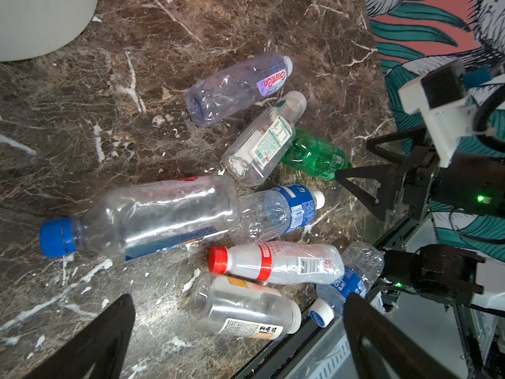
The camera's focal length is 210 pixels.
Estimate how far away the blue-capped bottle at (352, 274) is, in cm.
36.3
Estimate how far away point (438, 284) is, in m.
0.364
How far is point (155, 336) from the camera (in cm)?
24.5
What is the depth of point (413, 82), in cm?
22.1
